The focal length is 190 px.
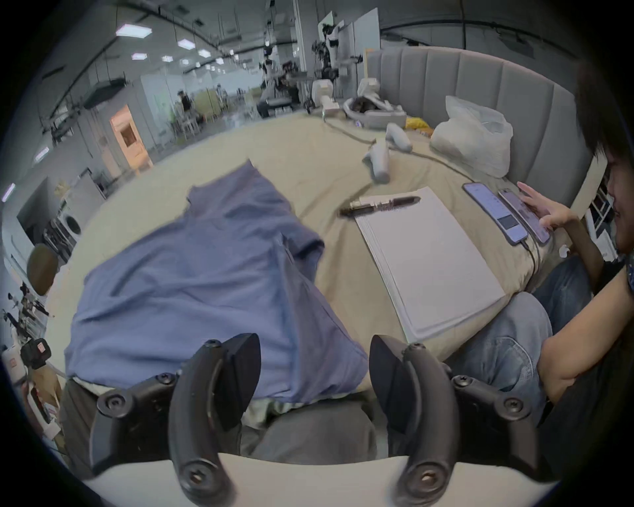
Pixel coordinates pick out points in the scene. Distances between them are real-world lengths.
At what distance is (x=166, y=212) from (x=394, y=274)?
50.4cm

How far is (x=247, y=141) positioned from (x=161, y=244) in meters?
0.513

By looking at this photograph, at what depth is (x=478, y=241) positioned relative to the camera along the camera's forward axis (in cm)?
21.5

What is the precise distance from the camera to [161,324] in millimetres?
185

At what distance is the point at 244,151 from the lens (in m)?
0.513

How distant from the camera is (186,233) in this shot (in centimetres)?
28.9

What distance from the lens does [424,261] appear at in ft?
0.686

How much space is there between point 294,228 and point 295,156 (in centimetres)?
27.1

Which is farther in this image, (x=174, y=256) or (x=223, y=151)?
(x=223, y=151)

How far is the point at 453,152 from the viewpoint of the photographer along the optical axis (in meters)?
0.372

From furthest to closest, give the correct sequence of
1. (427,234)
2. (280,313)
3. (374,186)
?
(374,186) → (427,234) → (280,313)

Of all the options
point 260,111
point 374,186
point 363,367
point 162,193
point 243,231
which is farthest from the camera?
point 260,111

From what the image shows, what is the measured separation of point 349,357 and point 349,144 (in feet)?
1.631

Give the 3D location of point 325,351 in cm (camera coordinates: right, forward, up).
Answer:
(0.8, 16.1, -9.1)

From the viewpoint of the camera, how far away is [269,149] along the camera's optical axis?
0.487 meters

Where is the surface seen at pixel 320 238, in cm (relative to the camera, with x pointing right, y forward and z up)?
(0.4, 24.3, 2.0)

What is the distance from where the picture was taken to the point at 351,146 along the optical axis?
440 mm

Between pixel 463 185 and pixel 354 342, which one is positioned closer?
pixel 354 342

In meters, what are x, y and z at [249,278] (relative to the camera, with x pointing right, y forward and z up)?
(-0.084, 0.220, -0.030)

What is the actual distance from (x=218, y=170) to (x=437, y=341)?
59.7 cm

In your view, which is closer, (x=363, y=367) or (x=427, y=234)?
(x=363, y=367)

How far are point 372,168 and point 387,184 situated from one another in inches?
2.68

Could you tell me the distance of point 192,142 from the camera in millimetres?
3256
